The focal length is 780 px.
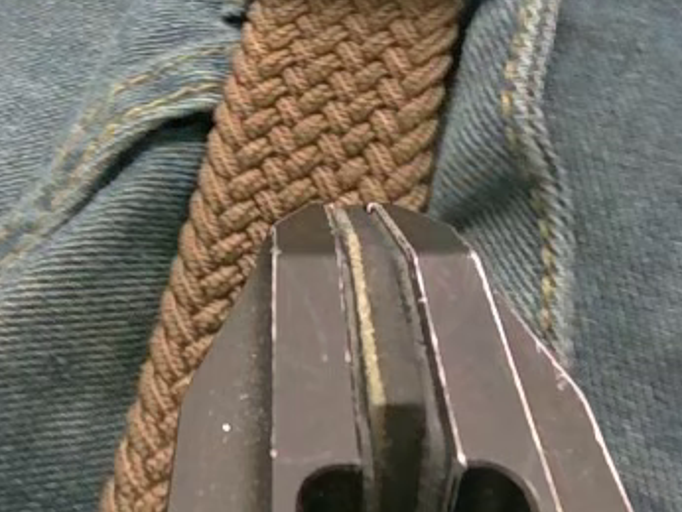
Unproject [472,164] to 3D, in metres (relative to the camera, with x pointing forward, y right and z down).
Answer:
(0.099, 0.016, -0.012)

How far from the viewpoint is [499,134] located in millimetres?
98

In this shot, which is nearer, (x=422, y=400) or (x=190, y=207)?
(x=422, y=400)

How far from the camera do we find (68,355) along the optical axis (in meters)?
0.094

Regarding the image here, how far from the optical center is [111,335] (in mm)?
97

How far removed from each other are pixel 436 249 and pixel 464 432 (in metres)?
0.020

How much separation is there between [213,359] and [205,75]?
5.8 cm

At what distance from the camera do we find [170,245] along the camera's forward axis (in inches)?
4.08

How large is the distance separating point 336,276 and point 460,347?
0.013 metres

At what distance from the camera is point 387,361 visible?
64 millimetres

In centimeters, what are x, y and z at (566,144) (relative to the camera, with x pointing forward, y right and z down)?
(10.4, 3.0, -1.5)

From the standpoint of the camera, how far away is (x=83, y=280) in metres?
0.098

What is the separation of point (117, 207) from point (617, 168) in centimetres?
6.5

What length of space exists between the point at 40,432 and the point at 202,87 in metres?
0.051

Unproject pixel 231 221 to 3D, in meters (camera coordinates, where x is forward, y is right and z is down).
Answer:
(0.093, -0.013, -0.004)

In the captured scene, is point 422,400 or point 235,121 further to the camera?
point 235,121

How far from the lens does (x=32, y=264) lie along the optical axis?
0.323ft

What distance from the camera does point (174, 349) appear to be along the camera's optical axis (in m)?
0.083

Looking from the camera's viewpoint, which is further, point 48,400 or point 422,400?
point 48,400

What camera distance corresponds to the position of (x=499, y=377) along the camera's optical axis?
6.2 centimetres
